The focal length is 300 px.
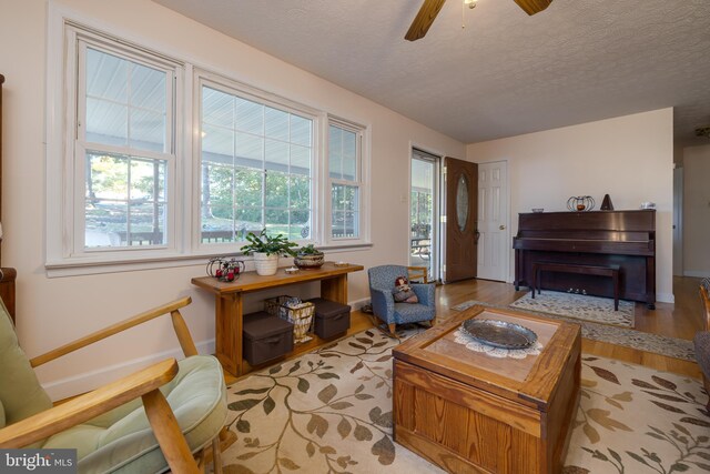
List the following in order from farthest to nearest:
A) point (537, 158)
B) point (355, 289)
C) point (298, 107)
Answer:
point (537, 158) > point (355, 289) > point (298, 107)

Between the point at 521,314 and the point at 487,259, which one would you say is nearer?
the point at 521,314

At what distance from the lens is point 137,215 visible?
222cm

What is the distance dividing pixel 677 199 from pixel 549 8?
5858mm

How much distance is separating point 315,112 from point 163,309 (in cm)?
258

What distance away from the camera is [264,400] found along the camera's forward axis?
1.87 metres

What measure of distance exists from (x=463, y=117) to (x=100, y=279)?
15.1ft

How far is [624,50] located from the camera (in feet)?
8.90

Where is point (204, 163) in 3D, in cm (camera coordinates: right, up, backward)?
(-127, 62, -254)

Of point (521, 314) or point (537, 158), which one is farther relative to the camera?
point (537, 158)

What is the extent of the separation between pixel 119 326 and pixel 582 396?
8.64ft

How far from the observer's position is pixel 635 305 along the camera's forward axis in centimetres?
397

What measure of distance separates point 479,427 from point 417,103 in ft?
12.3

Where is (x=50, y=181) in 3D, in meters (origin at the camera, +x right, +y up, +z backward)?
(-1.85, 0.34, -1.83)

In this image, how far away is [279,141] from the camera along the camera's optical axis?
3037 mm

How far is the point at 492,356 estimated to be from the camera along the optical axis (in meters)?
1.47

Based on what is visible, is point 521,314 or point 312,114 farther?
point 312,114

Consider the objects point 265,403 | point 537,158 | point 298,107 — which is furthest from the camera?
point 537,158

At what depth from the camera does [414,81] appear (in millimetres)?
3361

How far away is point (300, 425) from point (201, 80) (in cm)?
264

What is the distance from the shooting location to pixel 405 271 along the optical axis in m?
3.28

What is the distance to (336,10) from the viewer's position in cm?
225

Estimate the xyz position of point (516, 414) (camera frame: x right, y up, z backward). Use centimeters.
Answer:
(61, -67, -114)
